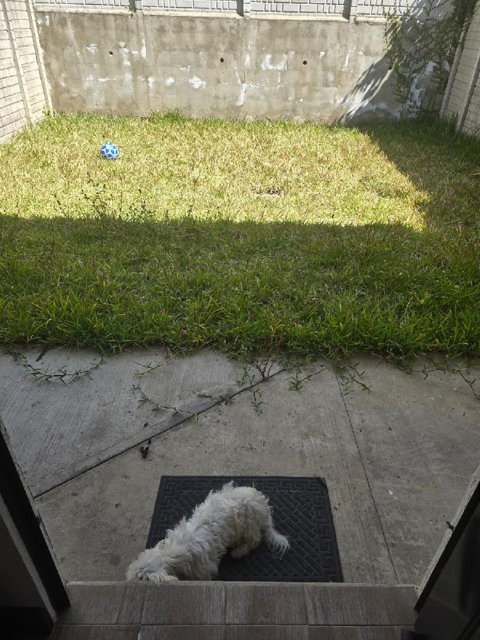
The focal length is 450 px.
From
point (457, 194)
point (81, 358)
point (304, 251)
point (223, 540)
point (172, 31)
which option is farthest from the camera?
point (172, 31)

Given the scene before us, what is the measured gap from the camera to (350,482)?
2.33m

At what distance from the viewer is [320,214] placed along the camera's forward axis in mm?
5281

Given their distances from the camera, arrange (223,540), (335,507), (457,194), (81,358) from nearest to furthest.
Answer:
(223,540), (335,507), (81,358), (457,194)

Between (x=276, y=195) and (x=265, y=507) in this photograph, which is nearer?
(x=265, y=507)

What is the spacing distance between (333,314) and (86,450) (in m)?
2.00

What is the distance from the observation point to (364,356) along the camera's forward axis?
129 inches

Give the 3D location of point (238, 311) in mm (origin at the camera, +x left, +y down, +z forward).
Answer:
(12, -67, 3498)

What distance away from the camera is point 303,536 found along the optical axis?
2068 mm

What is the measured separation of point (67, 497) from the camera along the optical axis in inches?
87.6

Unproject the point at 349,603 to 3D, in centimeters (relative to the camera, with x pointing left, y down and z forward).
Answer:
(-36, 92, 146)

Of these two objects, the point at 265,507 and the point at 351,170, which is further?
the point at 351,170

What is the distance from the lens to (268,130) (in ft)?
27.8

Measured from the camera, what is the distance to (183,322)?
3436mm

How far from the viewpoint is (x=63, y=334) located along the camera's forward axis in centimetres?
331

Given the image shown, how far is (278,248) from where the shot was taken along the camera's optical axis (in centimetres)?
452

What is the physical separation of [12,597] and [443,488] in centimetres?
199

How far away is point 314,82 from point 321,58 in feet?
1.38

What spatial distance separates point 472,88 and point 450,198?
362cm

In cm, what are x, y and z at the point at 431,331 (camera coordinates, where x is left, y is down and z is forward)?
(-144, 9, 337)

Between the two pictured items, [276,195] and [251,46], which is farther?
[251,46]

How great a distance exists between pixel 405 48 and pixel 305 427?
8.87 m

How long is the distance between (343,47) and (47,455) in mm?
9142
